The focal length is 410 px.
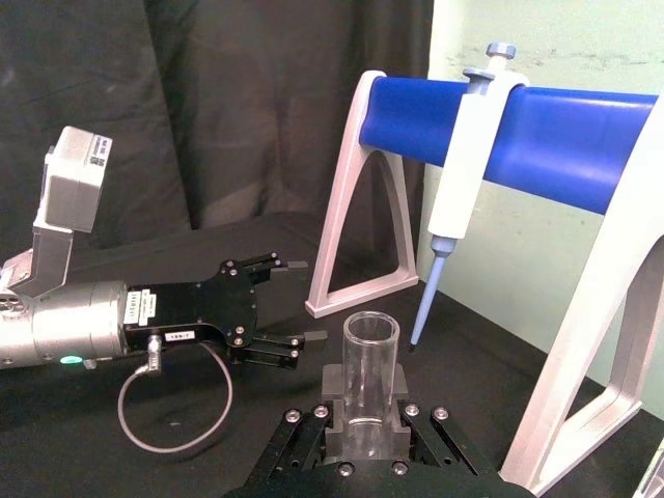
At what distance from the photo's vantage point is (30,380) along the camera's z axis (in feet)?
1.317

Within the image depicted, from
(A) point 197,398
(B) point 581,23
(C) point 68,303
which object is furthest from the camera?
(B) point 581,23

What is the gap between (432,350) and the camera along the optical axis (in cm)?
45.2

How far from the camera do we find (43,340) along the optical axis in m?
0.272

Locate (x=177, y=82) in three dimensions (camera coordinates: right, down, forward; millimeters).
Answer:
(-242, -264, 640)

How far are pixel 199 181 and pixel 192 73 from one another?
0.577 ft

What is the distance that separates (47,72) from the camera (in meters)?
0.550

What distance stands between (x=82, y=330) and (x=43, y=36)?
1.541 ft

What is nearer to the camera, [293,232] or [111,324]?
[111,324]

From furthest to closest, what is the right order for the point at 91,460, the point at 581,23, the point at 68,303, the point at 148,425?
the point at 581,23 → the point at 148,425 → the point at 91,460 → the point at 68,303

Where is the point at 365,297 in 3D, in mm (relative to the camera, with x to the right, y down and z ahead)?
(45, 62, 534)

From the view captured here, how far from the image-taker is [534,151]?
276mm

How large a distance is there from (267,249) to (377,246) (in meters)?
0.324

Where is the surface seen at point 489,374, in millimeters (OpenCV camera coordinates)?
(162, 128, 419)

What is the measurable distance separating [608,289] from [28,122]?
2.289 feet

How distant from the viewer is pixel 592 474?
315 millimetres

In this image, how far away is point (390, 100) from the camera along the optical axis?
0.394m

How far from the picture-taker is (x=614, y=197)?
8.99 inches

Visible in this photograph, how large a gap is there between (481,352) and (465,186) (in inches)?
9.09

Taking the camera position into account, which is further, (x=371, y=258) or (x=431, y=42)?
(x=431, y=42)

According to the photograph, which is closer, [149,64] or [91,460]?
[91,460]

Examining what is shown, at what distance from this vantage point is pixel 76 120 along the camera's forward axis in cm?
58.6

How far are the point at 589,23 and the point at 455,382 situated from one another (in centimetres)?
54.2
